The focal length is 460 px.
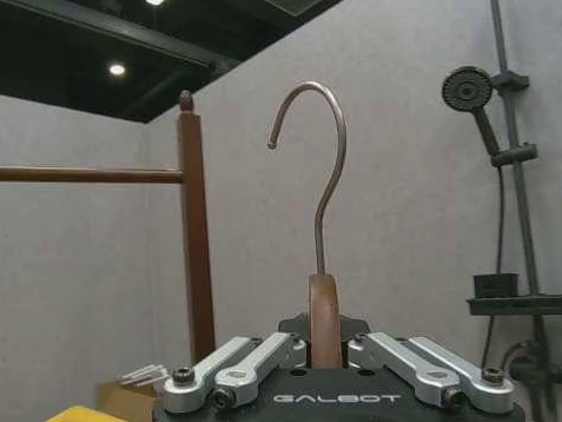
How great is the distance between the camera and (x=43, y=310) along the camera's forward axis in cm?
205.5

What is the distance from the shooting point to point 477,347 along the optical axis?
3.890 ft

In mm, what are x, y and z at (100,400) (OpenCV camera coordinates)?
(-833, 878, 2144)

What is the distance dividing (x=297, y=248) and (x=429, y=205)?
0.52 m

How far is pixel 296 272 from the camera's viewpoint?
1636 millimetres

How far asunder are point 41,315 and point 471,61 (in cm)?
196.4

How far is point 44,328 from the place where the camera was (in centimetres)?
204.7

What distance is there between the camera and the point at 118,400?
213.8cm

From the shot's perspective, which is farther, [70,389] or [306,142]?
[70,389]

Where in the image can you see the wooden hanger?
[323,315]

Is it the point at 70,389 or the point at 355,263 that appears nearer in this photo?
the point at 355,263

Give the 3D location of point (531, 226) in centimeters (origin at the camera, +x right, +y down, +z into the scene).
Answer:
(62.5, 4.0, 112.1)

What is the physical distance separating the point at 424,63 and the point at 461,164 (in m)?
0.33

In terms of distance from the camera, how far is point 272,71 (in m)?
1.80

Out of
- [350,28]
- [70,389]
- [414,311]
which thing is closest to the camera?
[414,311]

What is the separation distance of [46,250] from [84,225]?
191 mm

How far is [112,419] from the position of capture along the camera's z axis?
1714 mm

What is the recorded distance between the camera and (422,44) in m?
1.36
